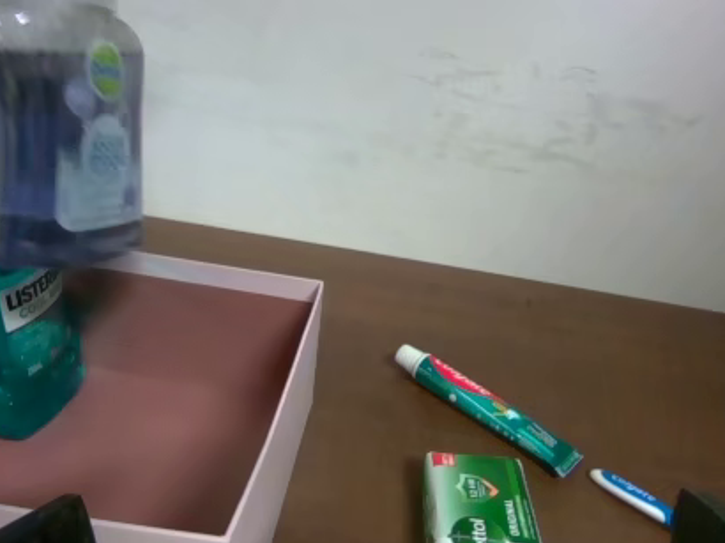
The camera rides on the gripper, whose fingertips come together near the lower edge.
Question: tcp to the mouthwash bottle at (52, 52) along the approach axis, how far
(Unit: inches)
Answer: Approximately 6.6in.

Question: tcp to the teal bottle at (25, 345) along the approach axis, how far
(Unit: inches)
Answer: Approximately 7.6in.

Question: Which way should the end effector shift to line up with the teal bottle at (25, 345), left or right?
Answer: Left, I think.

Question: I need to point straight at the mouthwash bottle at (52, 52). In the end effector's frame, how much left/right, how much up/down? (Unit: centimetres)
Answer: It's 12.2cm to the left and 7.3cm up in the gripper's frame.

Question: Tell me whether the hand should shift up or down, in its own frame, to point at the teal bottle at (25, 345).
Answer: In the gripper's own frame, the vertical direction toward the teal bottle at (25, 345) is down.

